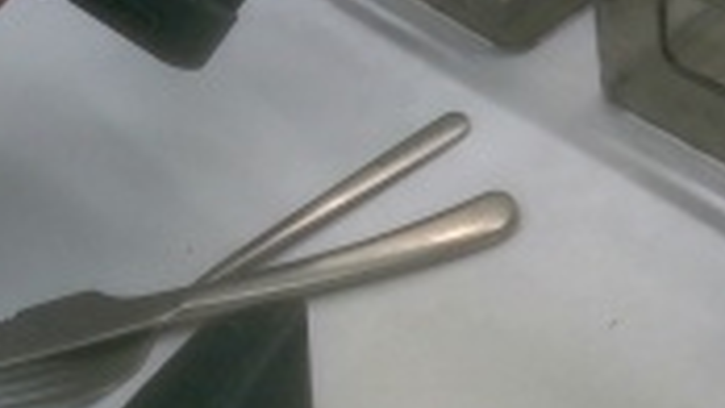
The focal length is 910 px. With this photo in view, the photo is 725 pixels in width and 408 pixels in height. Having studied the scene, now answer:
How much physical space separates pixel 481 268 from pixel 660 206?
0.061m

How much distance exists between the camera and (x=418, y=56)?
36.4 centimetres

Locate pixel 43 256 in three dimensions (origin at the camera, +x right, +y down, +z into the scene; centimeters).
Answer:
(-11.0, 1.9, 33.9)

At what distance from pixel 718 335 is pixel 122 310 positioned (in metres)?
0.186

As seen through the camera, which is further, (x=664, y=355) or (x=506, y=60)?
(x=506, y=60)

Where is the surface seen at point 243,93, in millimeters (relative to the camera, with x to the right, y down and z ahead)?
(-45, -42, 375)

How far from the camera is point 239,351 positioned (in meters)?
0.088

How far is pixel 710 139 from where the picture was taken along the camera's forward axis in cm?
28.0

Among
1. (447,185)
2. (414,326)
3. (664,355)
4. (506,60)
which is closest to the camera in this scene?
(664,355)

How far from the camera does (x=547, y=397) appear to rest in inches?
9.57

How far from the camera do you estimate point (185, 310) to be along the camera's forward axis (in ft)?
0.978

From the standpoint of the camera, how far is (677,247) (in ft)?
0.872

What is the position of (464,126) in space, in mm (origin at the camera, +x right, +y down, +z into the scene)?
(37, -27, 327)

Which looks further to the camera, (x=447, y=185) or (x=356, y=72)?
(x=356, y=72)

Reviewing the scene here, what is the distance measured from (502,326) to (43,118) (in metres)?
0.225

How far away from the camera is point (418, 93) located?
13.69 inches

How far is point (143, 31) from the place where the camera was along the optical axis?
0.278m

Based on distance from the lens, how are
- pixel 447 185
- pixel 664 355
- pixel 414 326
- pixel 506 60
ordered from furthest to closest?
1. pixel 506 60
2. pixel 447 185
3. pixel 414 326
4. pixel 664 355

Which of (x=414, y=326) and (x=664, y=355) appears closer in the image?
(x=664, y=355)

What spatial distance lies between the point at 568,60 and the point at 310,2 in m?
0.124

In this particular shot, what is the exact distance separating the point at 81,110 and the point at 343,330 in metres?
0.174

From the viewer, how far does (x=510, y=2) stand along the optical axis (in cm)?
33.4

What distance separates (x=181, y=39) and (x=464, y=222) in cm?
10.0
